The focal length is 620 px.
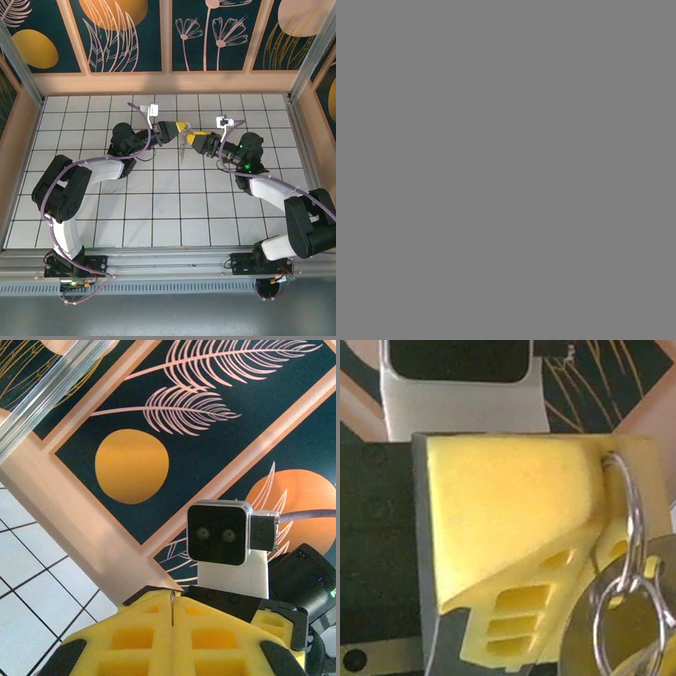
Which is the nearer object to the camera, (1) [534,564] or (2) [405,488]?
(1) [534,564]

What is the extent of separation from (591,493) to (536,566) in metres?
0.02

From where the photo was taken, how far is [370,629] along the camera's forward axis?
0.17m

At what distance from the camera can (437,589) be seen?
0.11 m

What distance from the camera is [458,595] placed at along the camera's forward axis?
0.365ft

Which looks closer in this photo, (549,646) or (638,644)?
(638,644)

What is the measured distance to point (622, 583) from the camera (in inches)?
4.16

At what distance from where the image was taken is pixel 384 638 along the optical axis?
17.2 cm

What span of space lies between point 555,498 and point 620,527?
0.040 feet

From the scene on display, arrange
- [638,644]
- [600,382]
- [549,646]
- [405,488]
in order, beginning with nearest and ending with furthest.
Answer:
1. [638,644]
2. [549,646]
3. [405,488]
4. [600,382]

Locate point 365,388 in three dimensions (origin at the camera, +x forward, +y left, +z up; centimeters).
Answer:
(75.0, 16.2, 13.9)

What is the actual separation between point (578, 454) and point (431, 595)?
0.130 ft

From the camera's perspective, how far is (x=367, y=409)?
0.75 meters

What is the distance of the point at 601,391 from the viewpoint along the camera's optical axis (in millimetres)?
793

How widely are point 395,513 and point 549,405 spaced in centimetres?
63.2

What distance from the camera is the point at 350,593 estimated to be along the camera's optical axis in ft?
0.56

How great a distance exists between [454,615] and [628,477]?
0.04 m

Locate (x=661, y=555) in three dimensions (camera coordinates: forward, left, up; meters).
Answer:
(0.107, -0.027, -0.009)

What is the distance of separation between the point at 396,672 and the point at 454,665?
44mm

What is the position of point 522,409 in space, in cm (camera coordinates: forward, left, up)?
(19.3, -0.5, 3.1)

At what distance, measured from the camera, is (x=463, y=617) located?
0.12 metres

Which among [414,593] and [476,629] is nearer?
[476,629]

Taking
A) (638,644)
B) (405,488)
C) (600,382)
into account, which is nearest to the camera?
(638,644)
